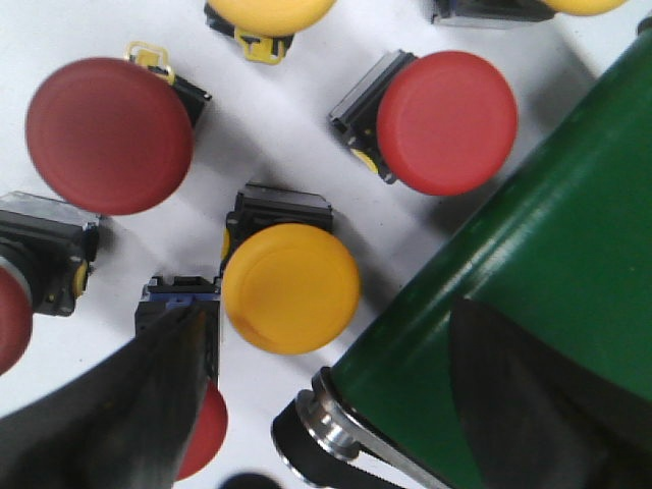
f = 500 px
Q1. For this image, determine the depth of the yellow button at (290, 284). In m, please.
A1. 0.137m, roughly.

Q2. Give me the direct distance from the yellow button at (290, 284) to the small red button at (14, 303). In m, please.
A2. About 0.071m, straight-line.

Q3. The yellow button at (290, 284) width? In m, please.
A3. 0.038m or so.

